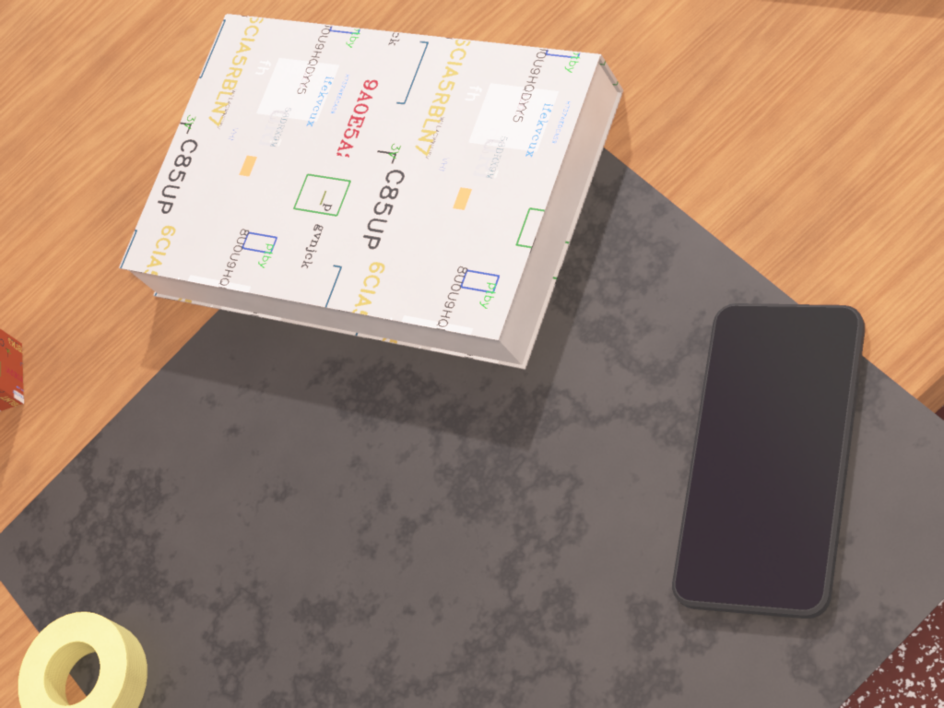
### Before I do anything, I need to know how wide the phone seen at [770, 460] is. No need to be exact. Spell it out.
Seventy millimetres

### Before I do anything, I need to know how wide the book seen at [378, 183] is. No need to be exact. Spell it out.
One hundred fifty-eight millimetres

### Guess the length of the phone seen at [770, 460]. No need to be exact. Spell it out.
One hundred forty-four millimetres

